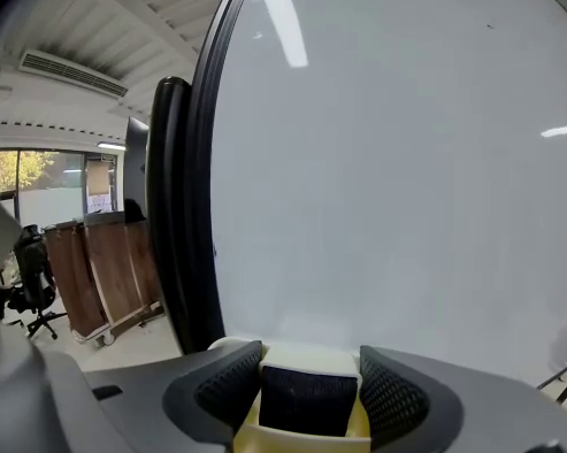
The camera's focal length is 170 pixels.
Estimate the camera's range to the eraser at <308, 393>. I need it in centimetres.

Approximately 6.7 centimetres.

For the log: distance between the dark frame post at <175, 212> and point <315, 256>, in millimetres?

Approximately 87 millimetres.

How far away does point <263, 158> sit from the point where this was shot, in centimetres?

Approximately 9.3 centimetres.

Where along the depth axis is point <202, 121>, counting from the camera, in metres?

Approximately 0.094 metres.

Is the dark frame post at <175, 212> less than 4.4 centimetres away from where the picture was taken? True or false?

False.

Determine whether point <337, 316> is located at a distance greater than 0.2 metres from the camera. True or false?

False.

